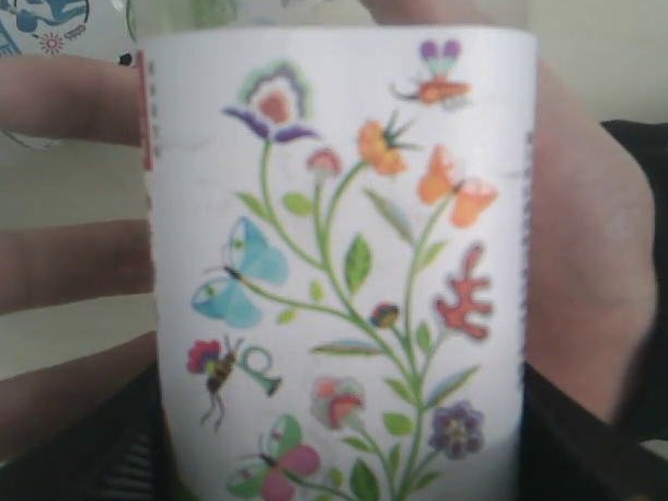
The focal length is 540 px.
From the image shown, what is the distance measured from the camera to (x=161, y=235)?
0.076m

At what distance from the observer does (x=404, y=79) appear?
65 millimetres

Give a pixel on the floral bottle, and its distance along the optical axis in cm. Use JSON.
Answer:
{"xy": [341, 262], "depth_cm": 6.9}

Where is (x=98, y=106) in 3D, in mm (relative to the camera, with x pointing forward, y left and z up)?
(116, 51, 31)

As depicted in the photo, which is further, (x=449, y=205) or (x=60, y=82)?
(x=60, y=82)

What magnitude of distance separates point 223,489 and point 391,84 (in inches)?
2.33

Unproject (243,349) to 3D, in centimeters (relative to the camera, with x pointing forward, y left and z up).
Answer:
(7.2, 1.2, -1.3)

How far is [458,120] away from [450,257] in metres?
0.018

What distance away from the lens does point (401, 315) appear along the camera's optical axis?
0.234ft

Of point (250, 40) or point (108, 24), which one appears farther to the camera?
point (108, 24)

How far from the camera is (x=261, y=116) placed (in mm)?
66

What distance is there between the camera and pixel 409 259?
0.070 meters

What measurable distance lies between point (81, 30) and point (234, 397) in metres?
0.149

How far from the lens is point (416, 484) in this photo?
76 millimetres

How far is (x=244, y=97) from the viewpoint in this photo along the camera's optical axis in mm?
65

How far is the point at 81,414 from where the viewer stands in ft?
0.370

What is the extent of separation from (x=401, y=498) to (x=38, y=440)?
0.075 metres
